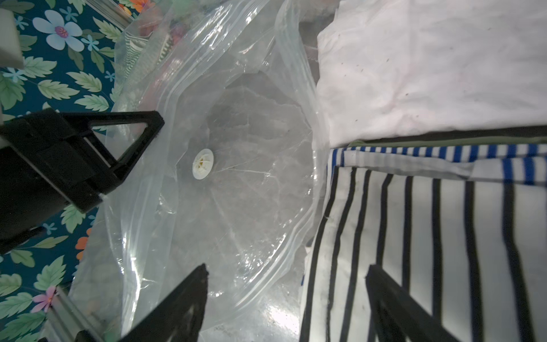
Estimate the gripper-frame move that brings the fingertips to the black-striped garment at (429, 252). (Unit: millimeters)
106 millimeters right / 23 millimeters down / 35 millimeters forward.

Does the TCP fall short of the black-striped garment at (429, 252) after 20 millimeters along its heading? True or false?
True.

